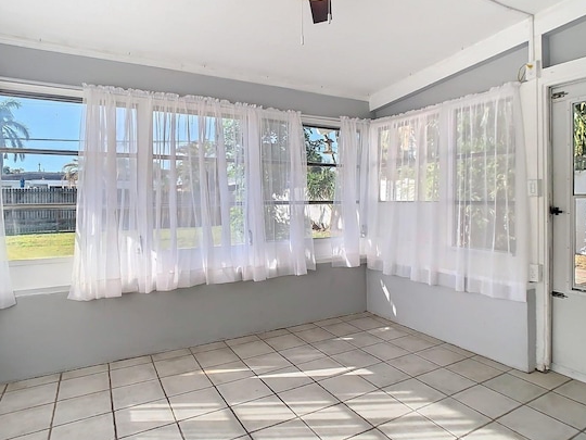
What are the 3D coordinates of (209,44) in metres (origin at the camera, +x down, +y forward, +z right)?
(-1.44, 2.94, -0.68)

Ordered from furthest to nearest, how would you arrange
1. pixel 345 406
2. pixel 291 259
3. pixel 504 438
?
pixel 291 259
pixel 345 406
pixel 504 438

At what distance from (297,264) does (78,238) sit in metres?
1.93

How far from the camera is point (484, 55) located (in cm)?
293

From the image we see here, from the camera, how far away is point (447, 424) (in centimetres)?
217

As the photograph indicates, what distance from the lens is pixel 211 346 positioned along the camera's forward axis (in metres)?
3.47

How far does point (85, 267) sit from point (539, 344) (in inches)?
140

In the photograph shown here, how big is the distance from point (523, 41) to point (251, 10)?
206 centimetres

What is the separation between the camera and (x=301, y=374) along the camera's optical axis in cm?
287

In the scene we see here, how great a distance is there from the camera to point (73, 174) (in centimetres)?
301

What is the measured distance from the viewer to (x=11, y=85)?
275cm

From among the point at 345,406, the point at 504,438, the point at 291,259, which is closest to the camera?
the point at 504,438

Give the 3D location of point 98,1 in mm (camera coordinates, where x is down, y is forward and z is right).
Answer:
(-1407, 2323, -1253)

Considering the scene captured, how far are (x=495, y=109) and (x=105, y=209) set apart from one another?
322 centimetres

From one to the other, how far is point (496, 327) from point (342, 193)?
1.96 meters

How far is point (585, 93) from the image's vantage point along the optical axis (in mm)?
2455

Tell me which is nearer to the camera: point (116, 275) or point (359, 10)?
point (359, 10)

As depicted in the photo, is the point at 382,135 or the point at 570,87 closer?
the point at 570,87

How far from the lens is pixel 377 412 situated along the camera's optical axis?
91.6 inches

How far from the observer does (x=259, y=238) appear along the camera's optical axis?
139 inches

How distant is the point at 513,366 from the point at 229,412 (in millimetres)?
2185

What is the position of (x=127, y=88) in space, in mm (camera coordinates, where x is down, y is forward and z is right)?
(-1120, 3090, -1406)
